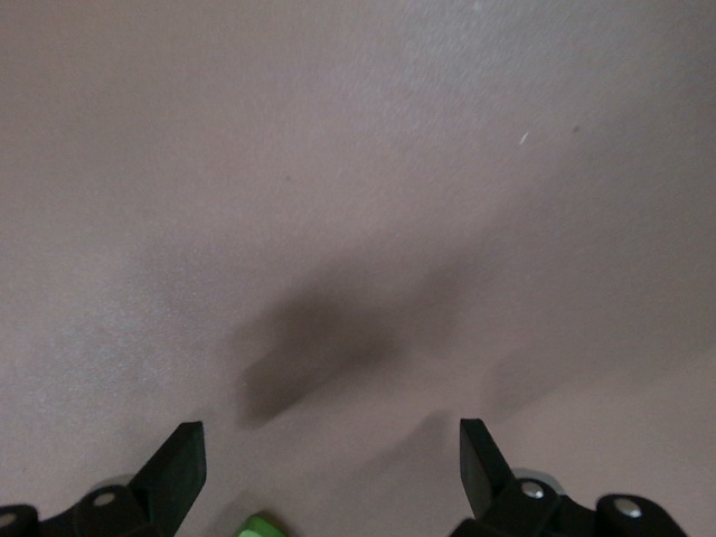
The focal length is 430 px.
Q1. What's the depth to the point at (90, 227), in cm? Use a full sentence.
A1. The point at (90, 227) is at a depth of 15 centimeters.

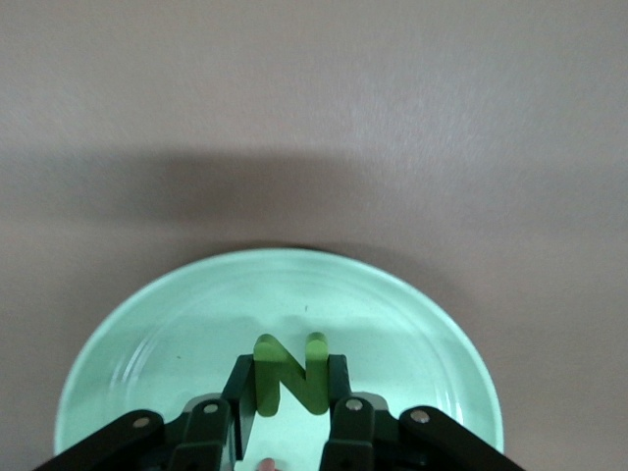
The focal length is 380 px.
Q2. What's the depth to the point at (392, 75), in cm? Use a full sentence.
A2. The point at (392, 75) is at a depth of 16 centimeters.

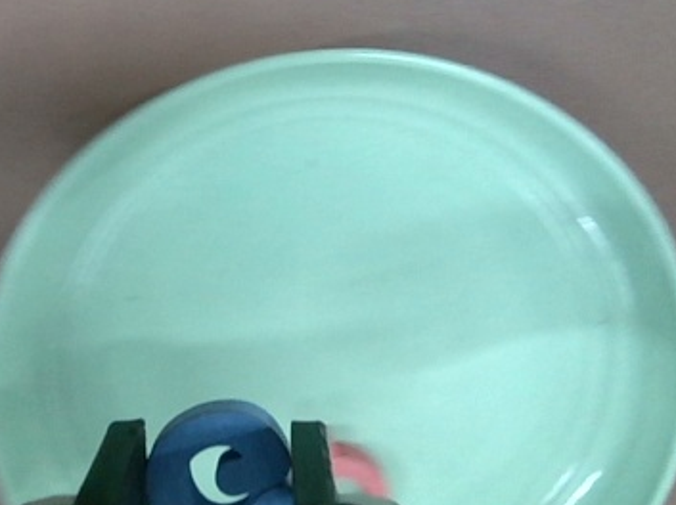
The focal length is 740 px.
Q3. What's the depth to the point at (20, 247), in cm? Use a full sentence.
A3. The point at (20, 247) is at a depth of 18 centimeters.

